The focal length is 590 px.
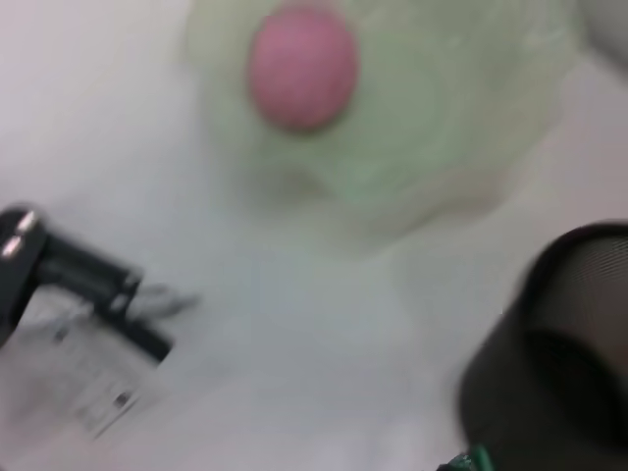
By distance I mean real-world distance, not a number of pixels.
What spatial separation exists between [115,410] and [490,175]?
0.24m

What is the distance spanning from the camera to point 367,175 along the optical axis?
34.8cm

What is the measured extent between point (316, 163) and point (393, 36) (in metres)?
0.11

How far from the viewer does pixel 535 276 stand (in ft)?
0.69

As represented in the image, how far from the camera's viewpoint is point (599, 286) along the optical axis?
236 millimetres

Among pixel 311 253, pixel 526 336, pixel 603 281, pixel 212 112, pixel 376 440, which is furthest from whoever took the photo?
pixel 212 112

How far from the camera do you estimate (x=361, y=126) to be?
365 mm

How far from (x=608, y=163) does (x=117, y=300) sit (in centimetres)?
28.7

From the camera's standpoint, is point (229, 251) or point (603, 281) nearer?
point (603, 281)

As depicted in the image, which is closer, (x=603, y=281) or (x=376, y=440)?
(x=603, y=281)

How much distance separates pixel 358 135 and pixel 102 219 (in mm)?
157

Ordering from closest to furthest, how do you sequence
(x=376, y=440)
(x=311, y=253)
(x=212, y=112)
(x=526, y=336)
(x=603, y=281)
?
(x=526, y=336) → (x=603, y=281) → (x=376, y=440) → (x=311, y=253) → (x=212, y=112)

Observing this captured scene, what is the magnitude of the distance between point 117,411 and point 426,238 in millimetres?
180

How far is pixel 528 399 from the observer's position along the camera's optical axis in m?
0.20

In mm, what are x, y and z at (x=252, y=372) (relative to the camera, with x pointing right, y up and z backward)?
(-34, -67, -295)

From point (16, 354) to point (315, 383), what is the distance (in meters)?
0.15

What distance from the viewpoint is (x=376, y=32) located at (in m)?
0.40

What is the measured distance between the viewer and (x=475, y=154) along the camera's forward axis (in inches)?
14.03

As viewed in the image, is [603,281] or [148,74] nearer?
[603,281]

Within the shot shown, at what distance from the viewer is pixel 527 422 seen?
207 millimetres

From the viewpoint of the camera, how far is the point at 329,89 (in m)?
0.34

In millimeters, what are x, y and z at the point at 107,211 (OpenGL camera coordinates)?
(-122, 15, -342)

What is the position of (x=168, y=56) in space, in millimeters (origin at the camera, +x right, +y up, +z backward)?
(-103, 122, -403)
